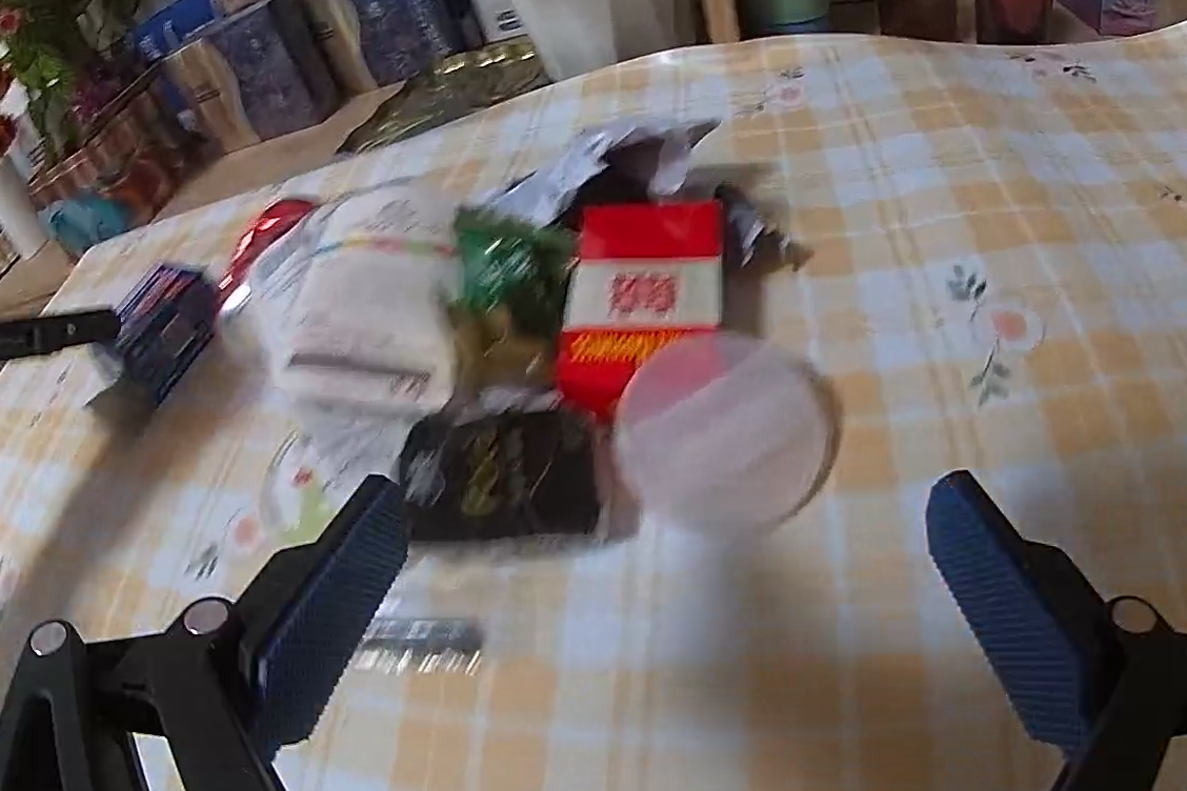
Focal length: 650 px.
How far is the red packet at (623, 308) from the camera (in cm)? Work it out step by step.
Real size ≈ 5.6 cm
Endpoints: (566, 307), (720, 312)
Size in pixels = sqrt((720 - 566)^2 + (312 - 307)^2) = 154 px
Distance = focal length * real size / size in pixels = 650 * 5.6 / 154 = 23.6 cm
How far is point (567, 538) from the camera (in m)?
0.186
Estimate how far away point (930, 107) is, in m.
0.353
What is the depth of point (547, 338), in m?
0.232
